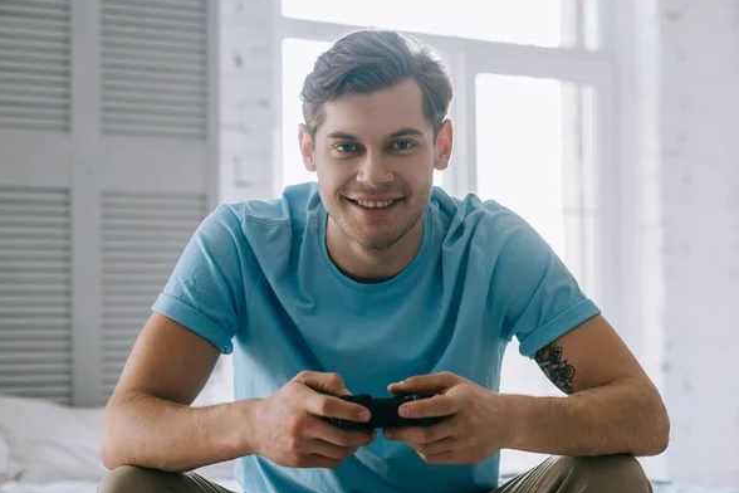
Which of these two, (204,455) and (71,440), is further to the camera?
(71,440)

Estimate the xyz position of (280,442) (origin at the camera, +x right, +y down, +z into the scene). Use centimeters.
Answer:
(-12, 26, 123)

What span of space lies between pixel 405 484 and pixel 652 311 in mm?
2790

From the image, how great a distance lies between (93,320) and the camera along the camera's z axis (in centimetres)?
276

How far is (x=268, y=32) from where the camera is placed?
3.29m

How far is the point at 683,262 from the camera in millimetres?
4020

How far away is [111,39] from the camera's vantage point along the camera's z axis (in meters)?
2.86

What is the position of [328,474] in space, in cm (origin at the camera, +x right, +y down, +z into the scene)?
(-7, 38, 151)

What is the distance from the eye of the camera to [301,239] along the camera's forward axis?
164cm

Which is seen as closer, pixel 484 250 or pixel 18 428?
pixel 484 250

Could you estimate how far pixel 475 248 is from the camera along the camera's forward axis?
1.60 meters

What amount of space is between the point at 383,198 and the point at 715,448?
3.12 m

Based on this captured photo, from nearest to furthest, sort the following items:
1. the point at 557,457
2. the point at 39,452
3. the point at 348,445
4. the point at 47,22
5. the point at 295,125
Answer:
the point at 348,445 < the point at 557,457 < the point at 39,452 < the point at 47,22 < the point at 295,125

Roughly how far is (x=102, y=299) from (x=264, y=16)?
3.92 ft

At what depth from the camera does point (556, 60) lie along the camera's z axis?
13.4ft

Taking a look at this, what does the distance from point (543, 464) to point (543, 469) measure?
29 millimetres

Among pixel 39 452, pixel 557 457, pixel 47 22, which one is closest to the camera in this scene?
pixel 557 457

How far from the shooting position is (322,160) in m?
1.58

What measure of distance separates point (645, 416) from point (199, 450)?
69 centimetres

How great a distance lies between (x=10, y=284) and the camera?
2661mm

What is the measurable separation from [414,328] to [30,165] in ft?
5.36

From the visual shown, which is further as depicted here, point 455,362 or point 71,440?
point 71,440

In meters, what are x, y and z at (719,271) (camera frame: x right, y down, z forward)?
(1.57, 0.11, 4.08)
